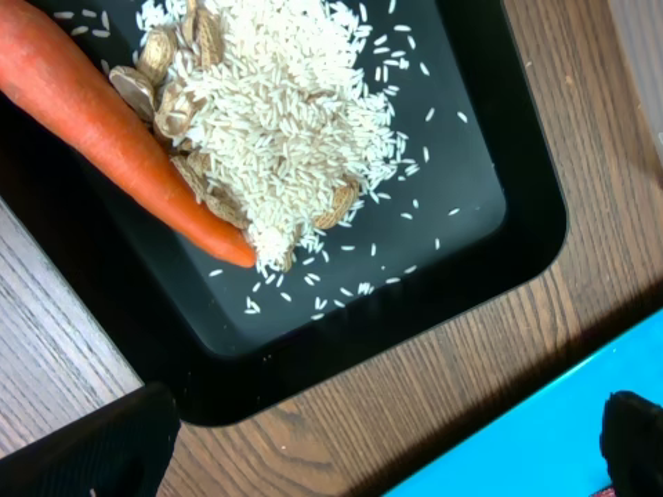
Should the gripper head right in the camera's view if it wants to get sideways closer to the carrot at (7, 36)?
no
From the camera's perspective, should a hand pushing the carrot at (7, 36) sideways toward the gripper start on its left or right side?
left
